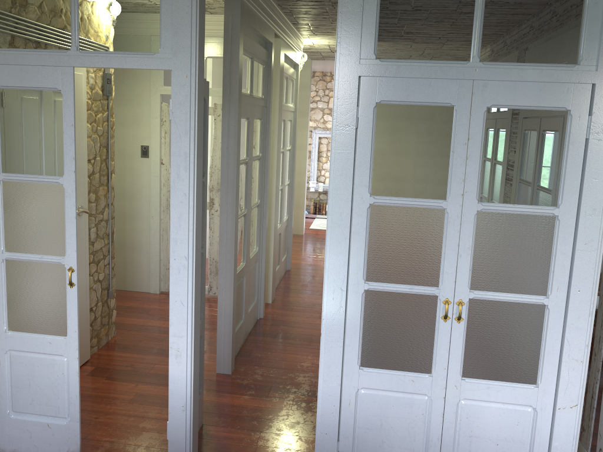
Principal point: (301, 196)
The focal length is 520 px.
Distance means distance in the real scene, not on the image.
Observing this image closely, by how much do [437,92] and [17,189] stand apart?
7.27 feet

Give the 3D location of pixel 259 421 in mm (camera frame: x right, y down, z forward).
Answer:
(-273, 1474, 3424)

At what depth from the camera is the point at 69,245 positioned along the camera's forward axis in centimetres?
276

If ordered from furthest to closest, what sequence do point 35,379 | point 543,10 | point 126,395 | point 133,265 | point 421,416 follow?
point 133,265
point 126,395
point 35,379
point 421,416
point 543,10

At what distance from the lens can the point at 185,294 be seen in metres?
2.70

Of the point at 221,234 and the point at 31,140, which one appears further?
the point at 221,234

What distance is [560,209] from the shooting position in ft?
7.89

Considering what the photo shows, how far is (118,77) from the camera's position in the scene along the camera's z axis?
5528 mm

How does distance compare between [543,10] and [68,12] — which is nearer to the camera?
[543,10]

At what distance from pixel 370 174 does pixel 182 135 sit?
0.94m

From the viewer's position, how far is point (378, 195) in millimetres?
2522

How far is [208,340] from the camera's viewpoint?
463 cm

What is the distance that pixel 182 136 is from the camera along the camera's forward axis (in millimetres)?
2587

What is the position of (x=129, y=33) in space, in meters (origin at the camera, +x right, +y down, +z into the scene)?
(-0.85, -0.81, 2.58)

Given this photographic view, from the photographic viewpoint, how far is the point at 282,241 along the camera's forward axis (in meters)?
6.38

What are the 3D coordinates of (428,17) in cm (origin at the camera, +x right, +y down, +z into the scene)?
(58, -82, 238)

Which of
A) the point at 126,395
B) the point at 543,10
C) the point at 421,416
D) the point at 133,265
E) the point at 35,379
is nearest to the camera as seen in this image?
the point at 543,10

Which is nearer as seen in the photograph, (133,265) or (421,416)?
(421,416)

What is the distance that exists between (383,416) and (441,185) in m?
1.22

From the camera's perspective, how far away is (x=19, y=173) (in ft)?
9.06

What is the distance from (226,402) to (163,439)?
1.79 feet

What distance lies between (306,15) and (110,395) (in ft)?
12.2

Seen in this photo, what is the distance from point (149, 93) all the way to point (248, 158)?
181 centimetres
